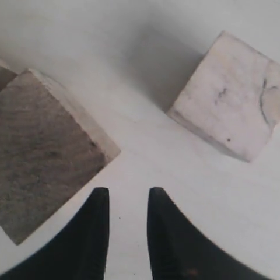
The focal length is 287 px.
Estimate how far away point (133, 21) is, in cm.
15.6
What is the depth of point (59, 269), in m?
0.064
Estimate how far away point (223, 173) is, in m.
0.154
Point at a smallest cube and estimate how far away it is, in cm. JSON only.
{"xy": [235, 94], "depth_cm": 11.3}
